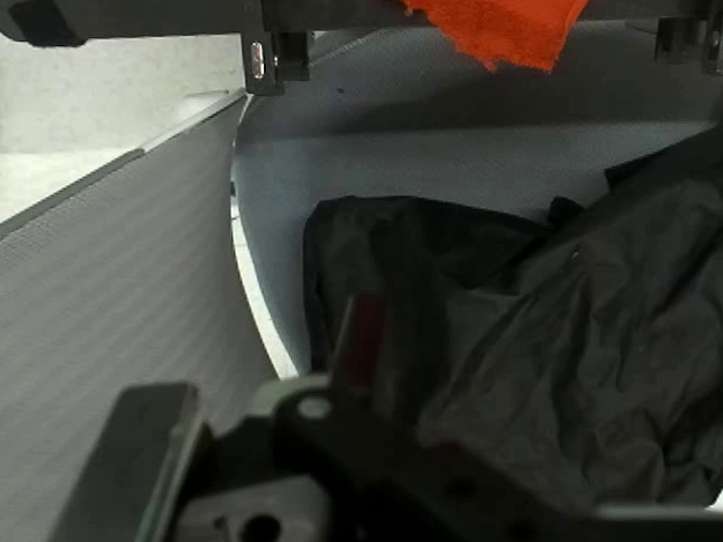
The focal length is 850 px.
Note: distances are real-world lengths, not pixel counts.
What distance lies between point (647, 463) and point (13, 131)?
103.2 cm

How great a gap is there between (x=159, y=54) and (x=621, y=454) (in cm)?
89.3

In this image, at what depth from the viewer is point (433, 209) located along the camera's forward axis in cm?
67.1

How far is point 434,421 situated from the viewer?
0.664m

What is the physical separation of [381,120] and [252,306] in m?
0.210

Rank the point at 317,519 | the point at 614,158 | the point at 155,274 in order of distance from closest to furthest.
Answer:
the point at 317,519, the point at 155,274, the point at 614,158

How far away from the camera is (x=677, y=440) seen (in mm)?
643

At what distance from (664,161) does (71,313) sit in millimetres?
413

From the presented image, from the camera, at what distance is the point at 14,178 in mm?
1325

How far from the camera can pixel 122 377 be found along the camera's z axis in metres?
0.544

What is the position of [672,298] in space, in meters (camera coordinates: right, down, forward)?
(0.227, 0.021, 0.597)

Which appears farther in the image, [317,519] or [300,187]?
[300,187]

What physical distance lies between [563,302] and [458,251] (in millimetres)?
87

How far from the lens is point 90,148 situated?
1.303 metres

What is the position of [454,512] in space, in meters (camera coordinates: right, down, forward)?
(0.009, 0.024, 0.085)

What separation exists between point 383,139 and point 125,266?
0.989 ft

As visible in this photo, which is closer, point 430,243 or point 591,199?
point 430,243

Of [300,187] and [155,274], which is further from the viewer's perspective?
[300,187]

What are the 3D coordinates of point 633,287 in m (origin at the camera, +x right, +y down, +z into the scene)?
(0.198, 0.012, 0.601)

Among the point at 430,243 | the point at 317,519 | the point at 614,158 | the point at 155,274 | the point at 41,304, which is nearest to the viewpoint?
the point at 317,519

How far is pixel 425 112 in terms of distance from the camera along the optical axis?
2.450ft

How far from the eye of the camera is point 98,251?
0.503 metres

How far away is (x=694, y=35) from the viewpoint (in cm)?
48.5
